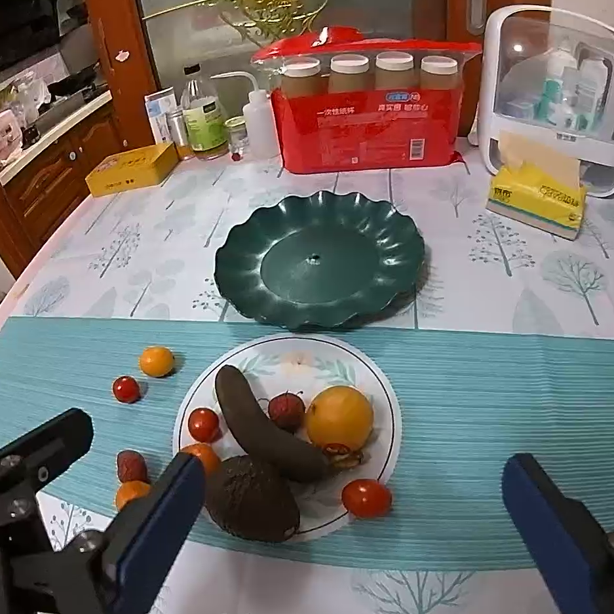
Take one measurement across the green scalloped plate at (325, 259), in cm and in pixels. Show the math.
Real size ≈ 24.1 cm
Edge pixels: (215, 264), (424, 254)
Size in the image = sqrt((424 - 215)^2 + (264 - 254)^2) = 209 px
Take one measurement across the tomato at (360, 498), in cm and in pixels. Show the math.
Real size ≈ 3.6 cm
Edge pixels: (341, 498), (391, 498)
Size in the image = 391 - 341 = 50 px
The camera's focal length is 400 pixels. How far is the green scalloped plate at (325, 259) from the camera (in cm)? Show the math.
Depth = focal length * real size / size in the image = 400 * 24.1 / 209 = 46.1 cm
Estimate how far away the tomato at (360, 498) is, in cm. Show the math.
Depth = focal length * real size / size in the image = 400 * 3.6 / 50 = 28.8 cm
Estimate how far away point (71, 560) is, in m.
0.061
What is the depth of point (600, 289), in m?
0.423
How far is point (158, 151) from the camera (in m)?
0.646
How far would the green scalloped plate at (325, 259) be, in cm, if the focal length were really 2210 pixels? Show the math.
Depth = focal length * real size / size in the image = 2210 * 24.1 / 209 = 254.8 cm
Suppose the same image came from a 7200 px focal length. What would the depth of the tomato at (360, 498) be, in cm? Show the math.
Depth = focal length * real size / size in the image = 7200 * 3.6 / 50 = 518.4 cm
